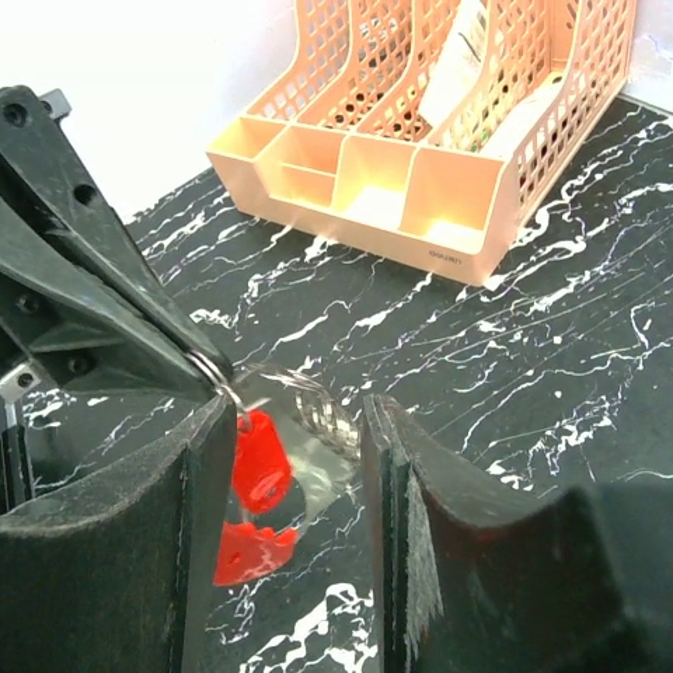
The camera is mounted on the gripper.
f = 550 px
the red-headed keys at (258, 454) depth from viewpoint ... 7.0 inches.
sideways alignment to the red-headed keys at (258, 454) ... 0.6 inches to the left.
